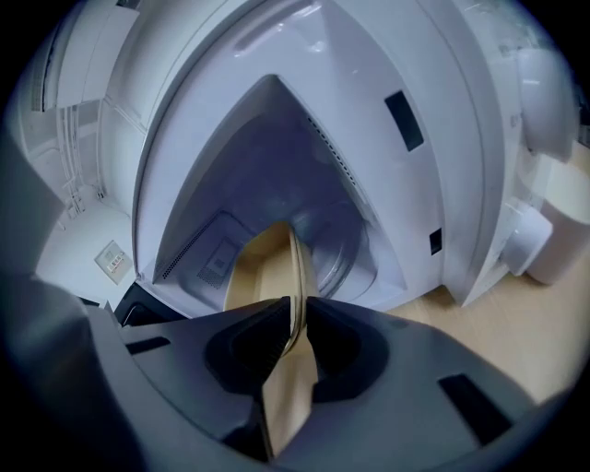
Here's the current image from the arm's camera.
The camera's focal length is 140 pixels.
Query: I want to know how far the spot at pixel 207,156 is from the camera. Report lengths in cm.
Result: Around 6.1 cm.
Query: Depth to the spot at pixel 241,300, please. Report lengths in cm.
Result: Close to 17.8 cm.
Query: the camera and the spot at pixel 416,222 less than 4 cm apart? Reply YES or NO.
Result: NO
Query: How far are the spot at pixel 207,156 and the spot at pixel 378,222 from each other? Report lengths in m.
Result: My estimate is 0.103 m.
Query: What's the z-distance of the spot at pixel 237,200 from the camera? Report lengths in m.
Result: About 0.359 m.
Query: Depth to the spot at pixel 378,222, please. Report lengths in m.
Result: It's about 0.077 m away.
